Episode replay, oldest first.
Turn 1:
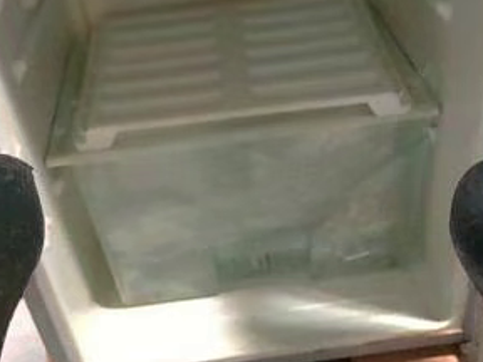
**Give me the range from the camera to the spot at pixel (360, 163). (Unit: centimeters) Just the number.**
69.0

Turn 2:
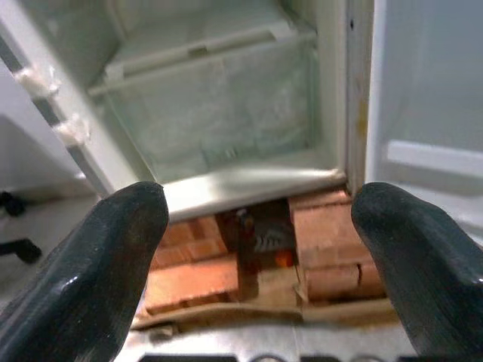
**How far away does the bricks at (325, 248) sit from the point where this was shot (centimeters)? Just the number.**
51.8

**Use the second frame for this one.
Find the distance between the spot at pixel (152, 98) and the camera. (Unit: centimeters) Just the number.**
51.9

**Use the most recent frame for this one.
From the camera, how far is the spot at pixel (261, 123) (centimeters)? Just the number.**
58.0

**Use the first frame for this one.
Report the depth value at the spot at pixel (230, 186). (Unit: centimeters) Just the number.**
69.6

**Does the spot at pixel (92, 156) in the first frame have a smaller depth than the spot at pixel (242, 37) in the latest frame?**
No.

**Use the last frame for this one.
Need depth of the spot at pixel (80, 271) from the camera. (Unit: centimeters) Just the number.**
5.7

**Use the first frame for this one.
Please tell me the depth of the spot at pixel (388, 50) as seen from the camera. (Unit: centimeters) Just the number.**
71.0

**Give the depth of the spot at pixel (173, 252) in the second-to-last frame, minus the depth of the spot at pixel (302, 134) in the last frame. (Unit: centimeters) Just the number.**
14.2

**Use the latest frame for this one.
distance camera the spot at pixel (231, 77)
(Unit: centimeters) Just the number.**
51.2

